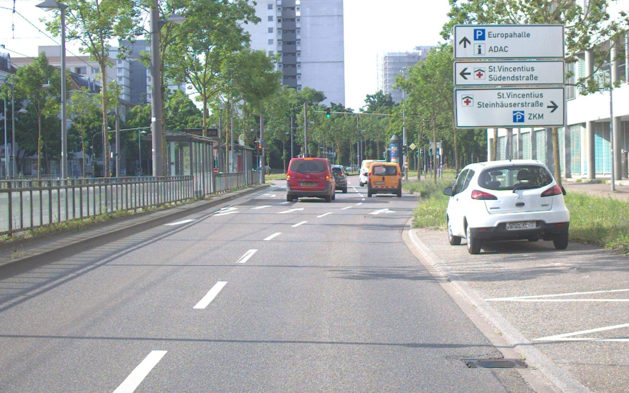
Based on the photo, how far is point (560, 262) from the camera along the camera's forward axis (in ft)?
58.6

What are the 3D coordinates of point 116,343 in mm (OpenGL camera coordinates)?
(-1693, -1248, -10463)

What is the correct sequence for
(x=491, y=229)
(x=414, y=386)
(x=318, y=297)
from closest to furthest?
(x=414, y=386) → (x=318, y=297) → (x=491, y=229)

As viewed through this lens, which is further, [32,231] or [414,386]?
[32,231]

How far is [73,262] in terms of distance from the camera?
18518mm

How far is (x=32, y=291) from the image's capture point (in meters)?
14.5

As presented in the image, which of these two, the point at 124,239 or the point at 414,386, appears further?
the point at 124,239

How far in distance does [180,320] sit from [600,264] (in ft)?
24.7

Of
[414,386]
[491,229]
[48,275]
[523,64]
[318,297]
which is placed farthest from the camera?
[523,64]

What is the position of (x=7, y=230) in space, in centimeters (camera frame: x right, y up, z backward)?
(-482, -53, -1916)

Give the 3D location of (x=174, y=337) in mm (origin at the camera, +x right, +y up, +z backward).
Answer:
(-1256, -1252, -10924)

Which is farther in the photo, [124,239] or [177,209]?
[177,209]

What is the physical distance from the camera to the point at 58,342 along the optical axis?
10.5 metres

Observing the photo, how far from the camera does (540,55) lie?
3009 centimetres

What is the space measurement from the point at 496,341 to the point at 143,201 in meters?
22.1

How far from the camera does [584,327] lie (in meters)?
11.5

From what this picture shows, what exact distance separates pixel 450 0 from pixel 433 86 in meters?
27.4

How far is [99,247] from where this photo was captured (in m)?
21.8

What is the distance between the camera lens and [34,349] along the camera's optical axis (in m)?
10.0

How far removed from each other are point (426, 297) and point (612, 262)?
4.12 metres

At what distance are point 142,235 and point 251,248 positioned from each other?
13.7 ft

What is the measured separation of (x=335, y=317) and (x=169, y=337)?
2281 mm

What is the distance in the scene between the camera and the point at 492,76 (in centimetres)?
3008
